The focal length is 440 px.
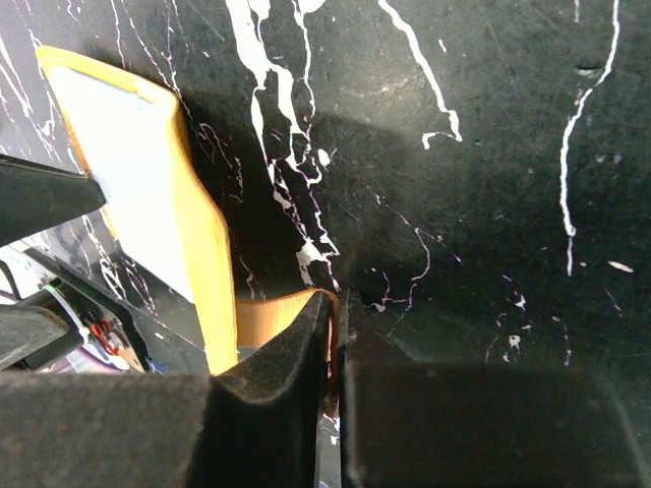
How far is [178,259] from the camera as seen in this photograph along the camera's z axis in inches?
7.60

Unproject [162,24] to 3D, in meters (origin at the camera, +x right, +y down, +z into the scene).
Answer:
(-0.052, -0.071, 0.146)

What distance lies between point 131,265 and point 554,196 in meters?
0.26

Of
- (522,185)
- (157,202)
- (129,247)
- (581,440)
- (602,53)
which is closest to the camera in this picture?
(581,440)

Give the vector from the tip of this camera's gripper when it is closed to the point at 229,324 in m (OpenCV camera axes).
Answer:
(-0.036, 0.009, 0.005)

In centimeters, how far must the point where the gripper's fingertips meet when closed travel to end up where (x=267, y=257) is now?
3.8

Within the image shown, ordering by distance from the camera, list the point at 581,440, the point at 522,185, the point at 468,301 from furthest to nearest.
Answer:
the point at 468,301, the point at 522,185, the point at 581,440

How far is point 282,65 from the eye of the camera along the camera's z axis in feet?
0.40

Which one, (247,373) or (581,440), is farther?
(247,373)

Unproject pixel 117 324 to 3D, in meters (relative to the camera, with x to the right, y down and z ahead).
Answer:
(-0.165, 0.065, 0.363)

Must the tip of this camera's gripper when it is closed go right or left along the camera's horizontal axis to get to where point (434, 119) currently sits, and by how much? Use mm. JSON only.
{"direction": "right", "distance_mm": 22}

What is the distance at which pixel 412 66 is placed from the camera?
9.6 cm

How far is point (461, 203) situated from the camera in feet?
0.34

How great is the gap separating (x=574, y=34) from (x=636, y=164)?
1.02 inches

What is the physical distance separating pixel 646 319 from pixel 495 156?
0.05 m

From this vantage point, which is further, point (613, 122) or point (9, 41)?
point (9, 41)

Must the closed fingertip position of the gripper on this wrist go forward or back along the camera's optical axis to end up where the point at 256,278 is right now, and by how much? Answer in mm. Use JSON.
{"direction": "forward", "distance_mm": 37}

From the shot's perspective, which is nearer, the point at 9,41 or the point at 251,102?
the point at 251,102

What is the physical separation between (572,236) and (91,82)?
0.17 metres

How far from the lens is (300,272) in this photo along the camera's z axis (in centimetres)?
16.4

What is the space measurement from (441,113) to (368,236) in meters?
0.05

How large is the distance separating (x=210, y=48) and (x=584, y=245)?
11.8cm

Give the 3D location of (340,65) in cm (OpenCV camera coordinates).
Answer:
(0.4, -4.4, 10.9)

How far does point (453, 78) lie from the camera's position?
9.1 centimetres

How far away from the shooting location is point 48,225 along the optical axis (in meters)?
0.22

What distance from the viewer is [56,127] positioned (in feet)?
0.82

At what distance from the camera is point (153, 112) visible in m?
0.15
